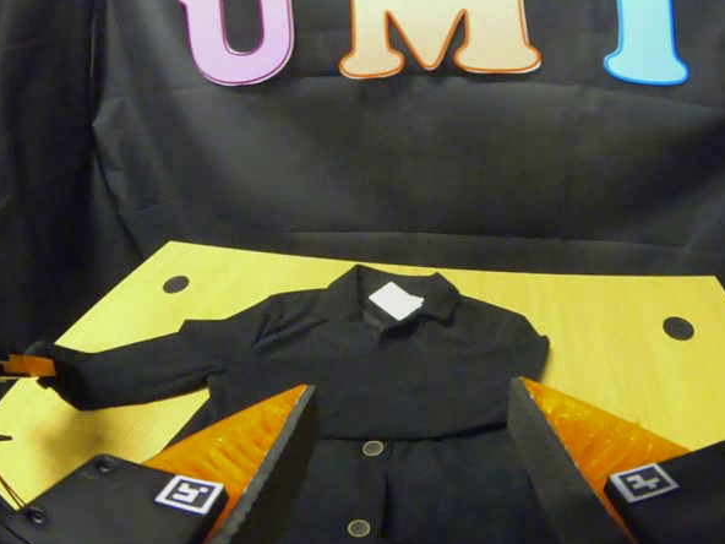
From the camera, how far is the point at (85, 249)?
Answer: The camera is 95.3 cm from the point at (85, 249).
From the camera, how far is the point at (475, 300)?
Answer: The camera is 56.1 cm from the point at (475, 300).
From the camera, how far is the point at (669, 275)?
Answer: The camera is 73.5 cm from the point at (669, 275).
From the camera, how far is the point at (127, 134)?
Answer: The camera is 87.0 cm from the point at (127, 134).
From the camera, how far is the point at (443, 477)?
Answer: The camera is 33.1 cm from the point at (443, 477).
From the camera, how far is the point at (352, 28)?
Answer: The camera is 61.4 cm from the point at (352, 28).
